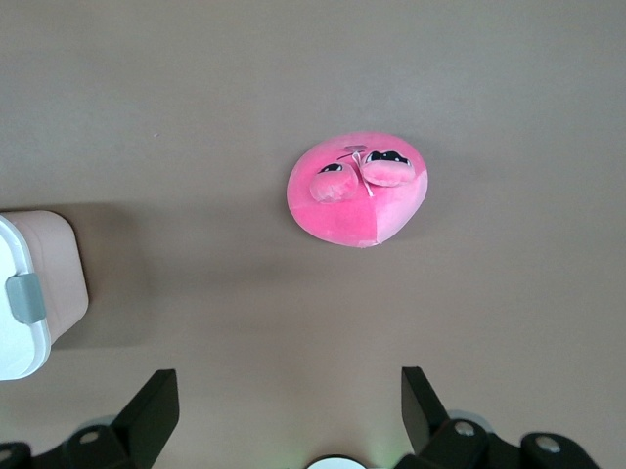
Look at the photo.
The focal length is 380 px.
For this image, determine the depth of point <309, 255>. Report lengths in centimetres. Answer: Looks like 61.0 cm.
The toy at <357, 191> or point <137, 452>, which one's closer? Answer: Point <137, 452> is closer.
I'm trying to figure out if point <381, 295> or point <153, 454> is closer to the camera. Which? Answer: Pretty sure it's point <153, 454>.
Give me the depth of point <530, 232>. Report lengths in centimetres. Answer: I'd estimate 58.2 cm.
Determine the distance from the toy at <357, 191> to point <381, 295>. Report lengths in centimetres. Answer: approx 25.3 cm
